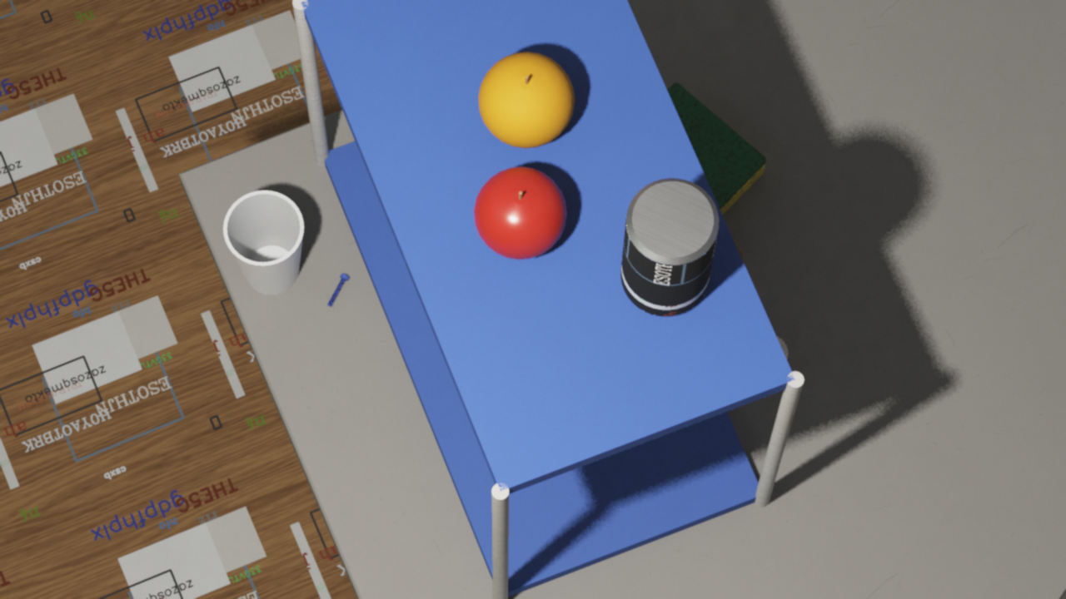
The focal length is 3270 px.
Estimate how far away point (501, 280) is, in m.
2.432
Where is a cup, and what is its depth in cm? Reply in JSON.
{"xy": [266, 240], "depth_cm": 277.4}
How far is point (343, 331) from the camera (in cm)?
276.4
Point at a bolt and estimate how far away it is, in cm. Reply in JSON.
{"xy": [338, 288], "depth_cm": 277.1}
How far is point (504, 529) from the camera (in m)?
2.458
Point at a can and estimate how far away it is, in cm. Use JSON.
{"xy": [669, 246], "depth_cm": 231.2}
